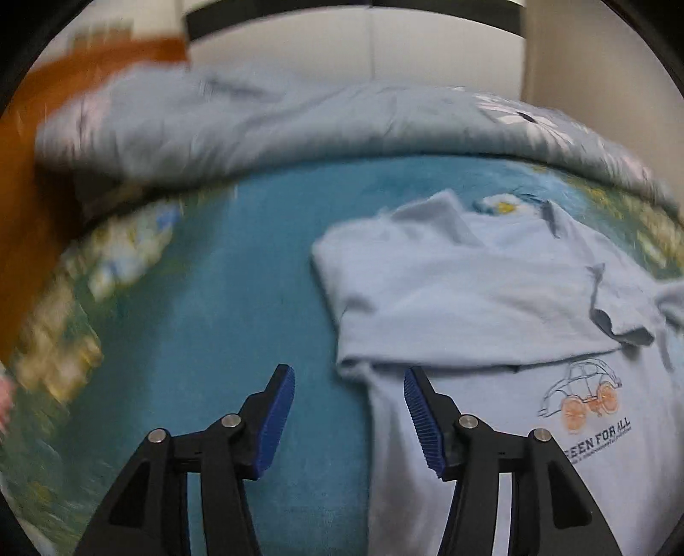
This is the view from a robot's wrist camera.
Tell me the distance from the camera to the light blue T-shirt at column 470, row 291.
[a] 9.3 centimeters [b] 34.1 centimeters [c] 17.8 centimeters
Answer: [c] 17.8 centimeters
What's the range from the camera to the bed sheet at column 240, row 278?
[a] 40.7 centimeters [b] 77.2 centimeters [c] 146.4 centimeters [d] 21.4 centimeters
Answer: [d] 21.4 centimeters
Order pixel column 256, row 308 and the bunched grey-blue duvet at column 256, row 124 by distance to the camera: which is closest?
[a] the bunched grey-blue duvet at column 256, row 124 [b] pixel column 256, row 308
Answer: [b] pixel column 256, row 308
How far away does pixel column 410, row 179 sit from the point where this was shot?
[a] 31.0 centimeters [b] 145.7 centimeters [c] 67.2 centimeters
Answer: [a] 31.0 centimeters
